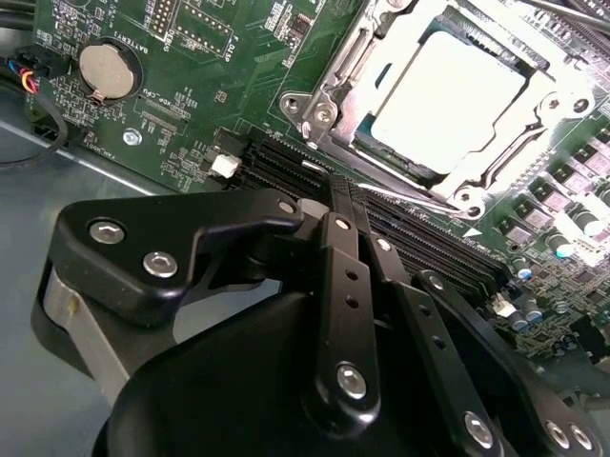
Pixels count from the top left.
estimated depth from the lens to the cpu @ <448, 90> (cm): 13
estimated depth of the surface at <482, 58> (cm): 13
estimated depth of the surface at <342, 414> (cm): 6
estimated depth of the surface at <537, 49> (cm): 13
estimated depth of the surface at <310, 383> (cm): 6
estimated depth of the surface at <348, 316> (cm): 8
